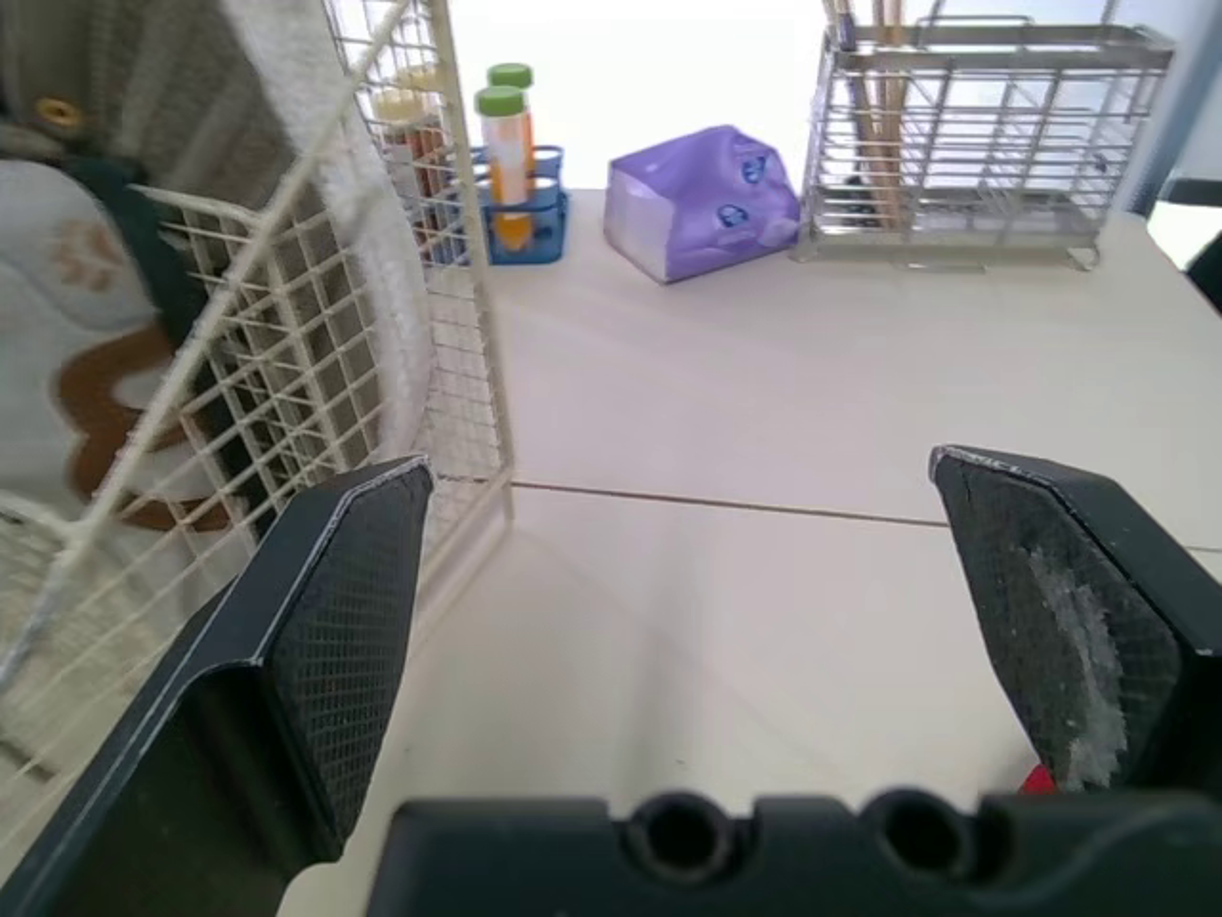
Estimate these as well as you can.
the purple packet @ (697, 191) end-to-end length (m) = 0.141
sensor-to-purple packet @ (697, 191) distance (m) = 0.513
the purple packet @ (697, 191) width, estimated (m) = 0.099
